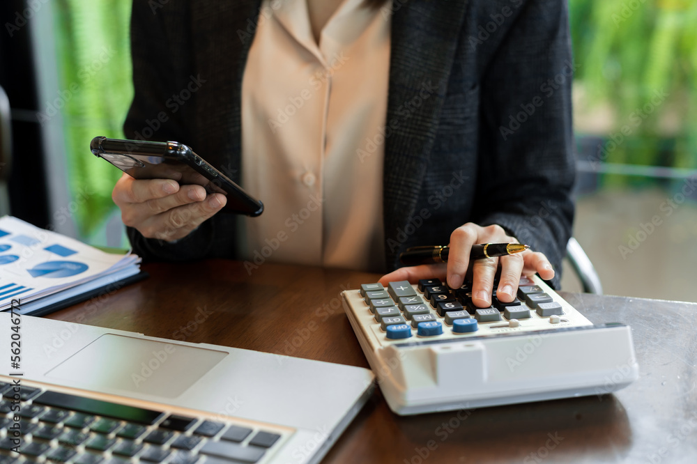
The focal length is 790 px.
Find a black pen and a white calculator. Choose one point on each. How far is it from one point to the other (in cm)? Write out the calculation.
Black pen: at (442, 253), depth ~ 67.1 cm
White calculator: at (484, 347), depth ~ 49.2 cm
Offset in the image plane ~ 5.4 cm
Depth offset = 67.1 - 49.2 = 17.9 cm
Distance = sqrt(offset in the image plane**2 + depth offset**2) = sqrt(5.4**2 + 17.9**2) = 18.7 cm
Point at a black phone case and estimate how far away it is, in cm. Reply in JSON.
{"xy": [173, 168], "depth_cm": 61.9}
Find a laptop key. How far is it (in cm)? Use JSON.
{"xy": [233, 451], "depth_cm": 44.3}
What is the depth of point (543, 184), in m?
0.834
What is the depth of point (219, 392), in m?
0.499
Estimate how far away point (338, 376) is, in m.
0.516
